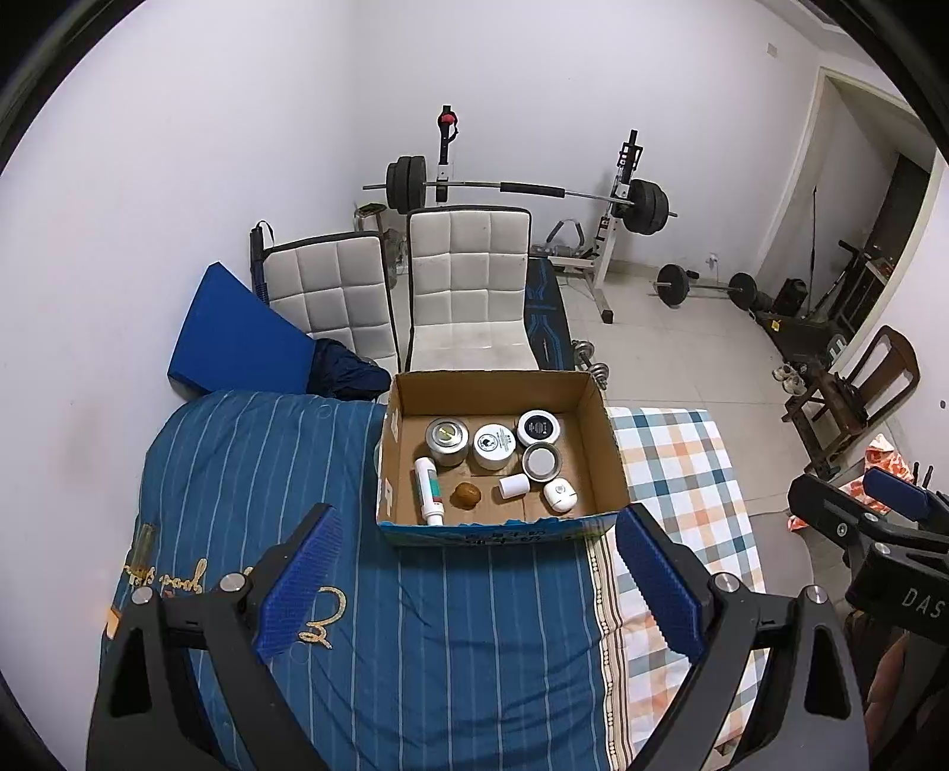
select left or right: which way must the checked cover at column 671, row 451 move to be horizontally centred in the image?
(A) right
(B) left
B

If the robot picked up the silver tin at column 448, row 438, would it need to carry it left or right to reach the open cardboard box at column 611, row 451?
(A) right
(B) left
A

Robot gripper fingers open to 10 cm: is the white-lidded jar at column 493, row 445 narrow enough to fit between them?
(A) No
(B) Yes
B

